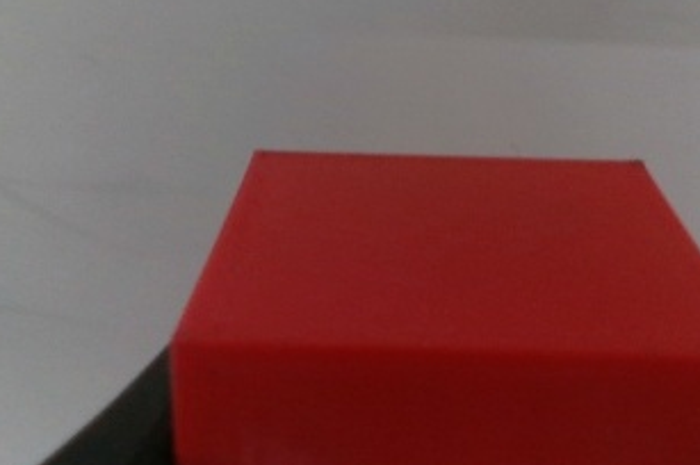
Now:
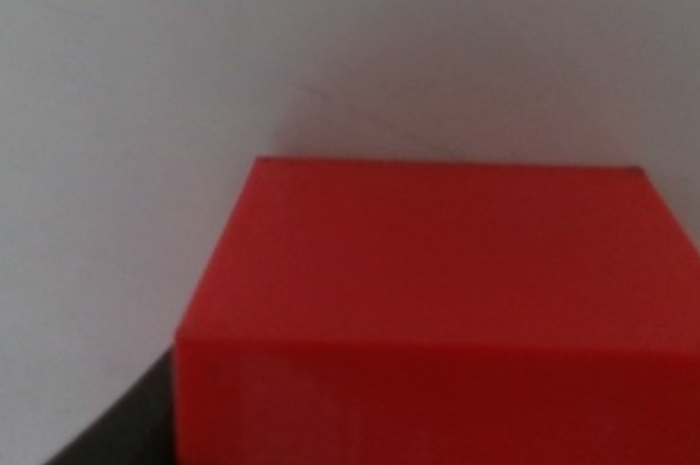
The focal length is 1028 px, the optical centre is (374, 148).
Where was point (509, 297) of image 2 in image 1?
on the gripper
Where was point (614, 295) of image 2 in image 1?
on the gripper
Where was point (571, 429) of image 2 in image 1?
moved
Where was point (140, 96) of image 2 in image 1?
out of view
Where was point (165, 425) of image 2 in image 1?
on the gripper
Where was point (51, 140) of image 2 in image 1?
out of view
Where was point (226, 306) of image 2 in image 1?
on the gripper
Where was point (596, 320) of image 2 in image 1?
on the gripper
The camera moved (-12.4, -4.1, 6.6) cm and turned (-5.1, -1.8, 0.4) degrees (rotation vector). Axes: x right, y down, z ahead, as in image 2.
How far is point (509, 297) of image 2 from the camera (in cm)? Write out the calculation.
Same point in image 1: it moves with the camera, so can't triangulate
Estimated depth ~ 8.8 cm
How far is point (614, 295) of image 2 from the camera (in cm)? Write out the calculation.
Same point in image 1: it moves with the camera, so can't triangulate
Estimated depth ~ 9.0 cm
